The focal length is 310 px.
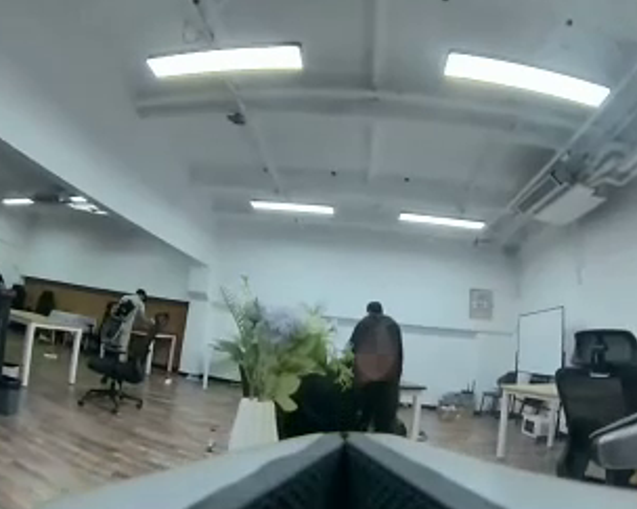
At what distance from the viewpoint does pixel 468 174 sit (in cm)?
388.4

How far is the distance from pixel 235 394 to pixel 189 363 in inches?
51.43

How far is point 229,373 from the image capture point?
16.037 feet

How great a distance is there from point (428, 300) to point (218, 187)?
12.457 ft

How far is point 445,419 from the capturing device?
400.0 cm

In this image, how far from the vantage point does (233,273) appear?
5347 mm

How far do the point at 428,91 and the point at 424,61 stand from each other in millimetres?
343

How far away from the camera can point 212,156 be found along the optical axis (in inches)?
170.17

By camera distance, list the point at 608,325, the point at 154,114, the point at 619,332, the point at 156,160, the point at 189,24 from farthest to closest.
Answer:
the point at 156,160 → the point at 154,114 → the point at 608,325 → the point at 189,24 → the point at 619,332

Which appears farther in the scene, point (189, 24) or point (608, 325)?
point (608, 325)

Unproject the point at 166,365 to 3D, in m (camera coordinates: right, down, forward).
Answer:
(-2.726, 1.930, 5.133)

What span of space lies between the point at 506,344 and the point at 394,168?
140.95 inches

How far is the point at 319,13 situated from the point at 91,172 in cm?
263.9

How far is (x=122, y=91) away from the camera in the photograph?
311.2 cm

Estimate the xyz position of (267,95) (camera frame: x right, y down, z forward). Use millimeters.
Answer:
(-530, -1626, 3065)

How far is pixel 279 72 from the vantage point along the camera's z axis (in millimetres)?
2979

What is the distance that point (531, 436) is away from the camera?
9.960 feet

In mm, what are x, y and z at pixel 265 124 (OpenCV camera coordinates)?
(-636, -1540, 3620)

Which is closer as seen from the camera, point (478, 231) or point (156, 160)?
point (156, 160)

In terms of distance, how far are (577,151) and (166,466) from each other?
4616 mm

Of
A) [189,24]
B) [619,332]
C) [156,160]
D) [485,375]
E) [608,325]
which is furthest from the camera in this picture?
[485,375]

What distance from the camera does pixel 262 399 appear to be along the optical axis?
15.93 inches

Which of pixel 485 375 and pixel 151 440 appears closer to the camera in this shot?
pixel 151 440
